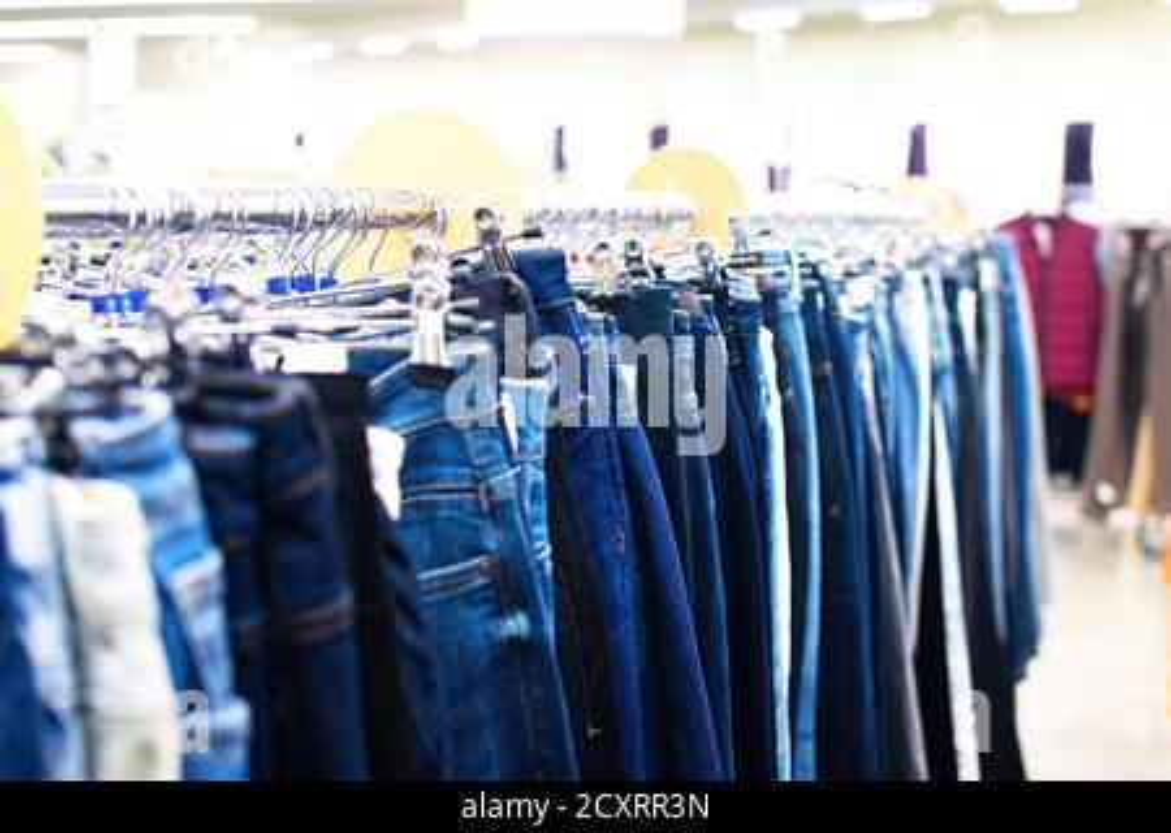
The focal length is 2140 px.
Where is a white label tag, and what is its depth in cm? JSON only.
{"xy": [386, 467], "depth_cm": 245.7}
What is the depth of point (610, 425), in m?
2.888
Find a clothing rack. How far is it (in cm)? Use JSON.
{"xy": [230, 209], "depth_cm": 293.7}
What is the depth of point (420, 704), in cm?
238.8
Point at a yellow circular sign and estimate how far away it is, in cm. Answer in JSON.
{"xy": [435, 173], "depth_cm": 370.8}
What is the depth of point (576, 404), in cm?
285.2
